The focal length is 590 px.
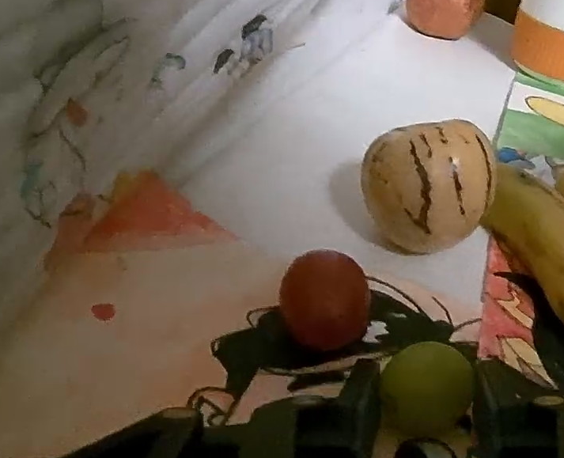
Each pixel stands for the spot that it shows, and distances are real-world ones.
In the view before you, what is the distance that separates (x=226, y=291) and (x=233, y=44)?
3.60 inches

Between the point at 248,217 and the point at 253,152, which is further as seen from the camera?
the point at 253,152

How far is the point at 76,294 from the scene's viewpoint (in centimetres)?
18.5

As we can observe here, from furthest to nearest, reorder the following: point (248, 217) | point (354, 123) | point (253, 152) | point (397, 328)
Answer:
point (354, 123) → point (253, 152) → point (248, 217) → point (397, 328)

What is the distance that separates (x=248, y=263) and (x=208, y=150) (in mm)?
76

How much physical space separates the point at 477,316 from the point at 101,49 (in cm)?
15.0

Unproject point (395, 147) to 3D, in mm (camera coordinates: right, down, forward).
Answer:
(41, -29, 208)

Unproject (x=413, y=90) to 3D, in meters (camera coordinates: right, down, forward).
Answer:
(0.081, -0.089, 0.360)

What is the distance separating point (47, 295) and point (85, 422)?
4.7 centimetres

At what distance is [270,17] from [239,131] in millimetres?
72

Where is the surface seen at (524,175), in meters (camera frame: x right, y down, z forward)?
(0.099, -0.023, 0.227)

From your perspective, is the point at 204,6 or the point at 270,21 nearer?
the point at 204,6

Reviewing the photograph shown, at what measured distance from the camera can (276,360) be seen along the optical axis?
0.593 ft

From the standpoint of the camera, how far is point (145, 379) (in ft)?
0.55

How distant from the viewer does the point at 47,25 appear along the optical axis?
4.61 inches

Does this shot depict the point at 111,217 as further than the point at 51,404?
Yes

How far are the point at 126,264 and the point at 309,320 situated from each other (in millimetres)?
69

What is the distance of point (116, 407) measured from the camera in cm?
15.9

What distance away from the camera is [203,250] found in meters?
0.21

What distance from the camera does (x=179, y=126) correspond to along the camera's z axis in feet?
0.67

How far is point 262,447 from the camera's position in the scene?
0.09 meters

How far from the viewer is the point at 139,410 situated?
0.526ft

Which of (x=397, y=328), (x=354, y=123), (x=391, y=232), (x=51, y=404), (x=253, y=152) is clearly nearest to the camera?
(x=51, y=404)
